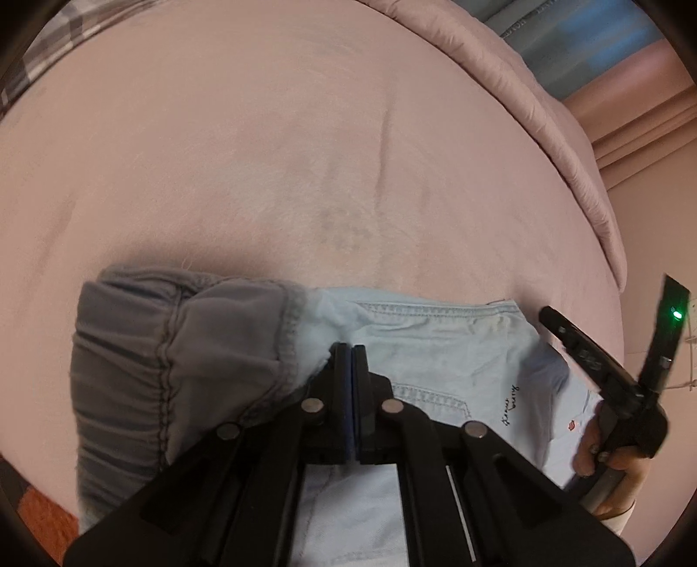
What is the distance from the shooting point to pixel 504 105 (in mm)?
387

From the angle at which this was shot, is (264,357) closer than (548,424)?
Yes

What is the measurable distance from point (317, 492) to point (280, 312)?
0.283 ft

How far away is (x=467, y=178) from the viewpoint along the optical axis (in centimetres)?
20.6

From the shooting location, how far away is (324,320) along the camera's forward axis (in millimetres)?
111

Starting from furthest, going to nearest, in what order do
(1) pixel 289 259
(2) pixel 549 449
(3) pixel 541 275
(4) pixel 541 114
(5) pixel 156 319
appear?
(4) pixel 541 114, (3) pixel 541 275, (2) pixel 549 449, (1) pixel 289 259, (5) pixel 156 319

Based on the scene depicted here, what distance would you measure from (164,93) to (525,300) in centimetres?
31.6

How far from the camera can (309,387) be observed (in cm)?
8.9

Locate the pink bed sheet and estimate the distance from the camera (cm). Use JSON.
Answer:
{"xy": [306, 152], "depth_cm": 13.4}

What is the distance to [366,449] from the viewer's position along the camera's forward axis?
6.4 centimetres

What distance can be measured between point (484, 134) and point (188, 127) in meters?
0.323

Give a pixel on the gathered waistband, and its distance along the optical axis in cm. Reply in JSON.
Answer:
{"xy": [174, 362], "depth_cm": 7.9}

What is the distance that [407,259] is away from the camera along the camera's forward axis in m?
0.146

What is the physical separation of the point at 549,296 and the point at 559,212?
233mm

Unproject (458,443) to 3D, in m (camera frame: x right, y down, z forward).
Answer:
(0.031, 0.045, 0.062)

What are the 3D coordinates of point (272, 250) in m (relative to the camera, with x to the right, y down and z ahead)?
(-0.033, -0.015, 0.112)

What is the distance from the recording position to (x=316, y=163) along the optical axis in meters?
0.135

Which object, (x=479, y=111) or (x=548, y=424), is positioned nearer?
(x=548, y=424)

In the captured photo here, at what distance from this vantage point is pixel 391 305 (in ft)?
0.422

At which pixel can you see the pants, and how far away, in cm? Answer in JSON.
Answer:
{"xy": [435, 344], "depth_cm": 13.6}
